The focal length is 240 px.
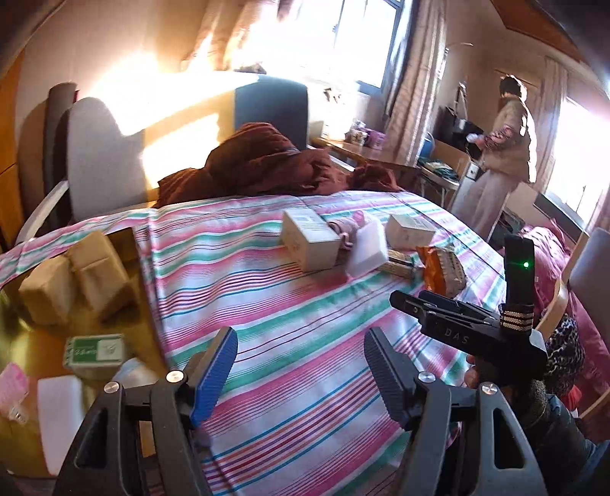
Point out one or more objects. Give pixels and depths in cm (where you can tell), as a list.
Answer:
- striped cloth (290, 313): 26.6 cm
- white block (61, 416)
- person (506, 153)
- gold-lined box (125, 244): 25.6 cm

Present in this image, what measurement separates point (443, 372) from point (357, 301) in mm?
148

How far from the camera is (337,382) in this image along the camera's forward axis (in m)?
0.204

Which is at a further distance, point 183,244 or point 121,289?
point 183,244

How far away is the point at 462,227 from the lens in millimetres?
643

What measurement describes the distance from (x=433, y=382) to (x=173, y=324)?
0.236 metres

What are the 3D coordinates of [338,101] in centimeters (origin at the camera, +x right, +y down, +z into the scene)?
(22.8, -97.0, 111.7)

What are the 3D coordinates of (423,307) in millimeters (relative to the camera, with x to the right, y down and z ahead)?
(112, 37, 190)

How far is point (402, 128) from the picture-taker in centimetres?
143.5

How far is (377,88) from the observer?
1.352m

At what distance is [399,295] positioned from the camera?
0.223m

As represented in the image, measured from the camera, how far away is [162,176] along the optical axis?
2.555 feet

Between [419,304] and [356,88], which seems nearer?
[419,304]

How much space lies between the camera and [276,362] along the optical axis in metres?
0.212

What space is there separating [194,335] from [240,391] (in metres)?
0.075

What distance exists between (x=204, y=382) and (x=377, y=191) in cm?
74.4

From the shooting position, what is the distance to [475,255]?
50.2cm
